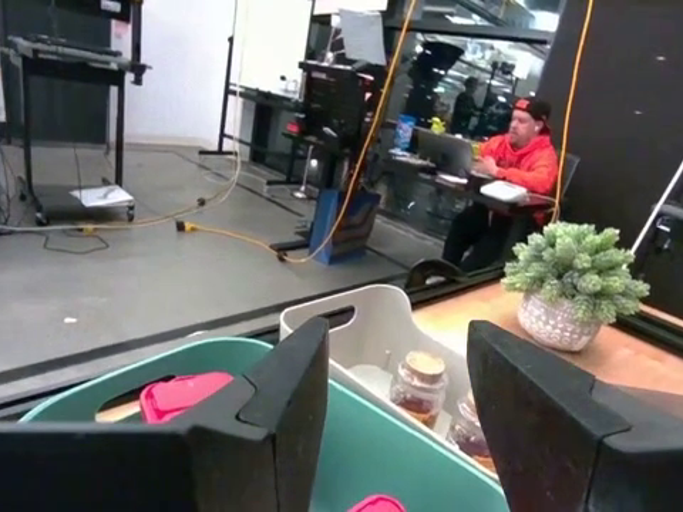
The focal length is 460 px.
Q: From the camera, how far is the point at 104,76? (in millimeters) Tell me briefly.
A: From where the picture was taken, the point at 104,76 is about 2664 mm away.
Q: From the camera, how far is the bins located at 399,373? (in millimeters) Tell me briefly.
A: From where the picture was taken, the bins located at 399,373 is about 342 mm away.
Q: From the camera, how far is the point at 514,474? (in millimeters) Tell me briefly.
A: From where the picture was taken, the point at 514,474 is about 81 mm away.
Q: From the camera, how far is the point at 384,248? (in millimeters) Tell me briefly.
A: From where the picture was taken, the point at 384,248 is about 3390 mm away.
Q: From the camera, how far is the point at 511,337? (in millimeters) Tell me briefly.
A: From where the picture was taken, the point at 511,337 is about 93 mm away.
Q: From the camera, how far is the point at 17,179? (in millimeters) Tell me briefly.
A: From where the picture was taken, the point at 17,179 is about 2822 mm away.
